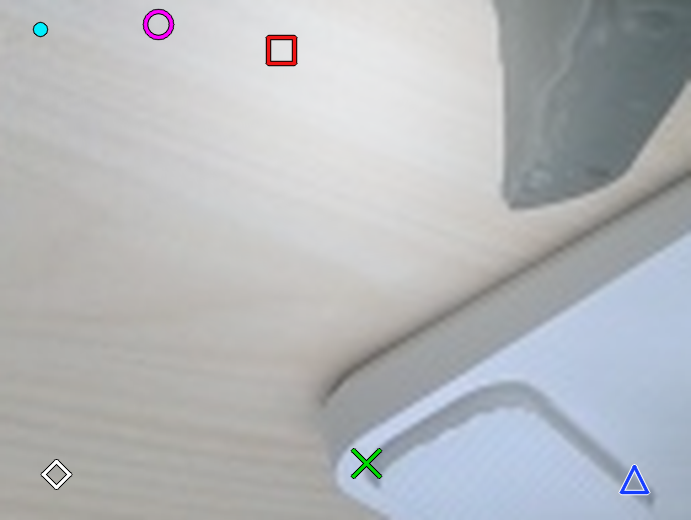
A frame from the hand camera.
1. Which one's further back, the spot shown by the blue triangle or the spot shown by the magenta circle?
The spot shown by the blue triangle.
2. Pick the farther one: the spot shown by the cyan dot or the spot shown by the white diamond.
The spot shown by the white diamond.
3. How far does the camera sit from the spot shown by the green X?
245 mm.
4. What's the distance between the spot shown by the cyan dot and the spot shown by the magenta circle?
17 mm.
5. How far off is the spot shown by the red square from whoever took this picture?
179 mm.
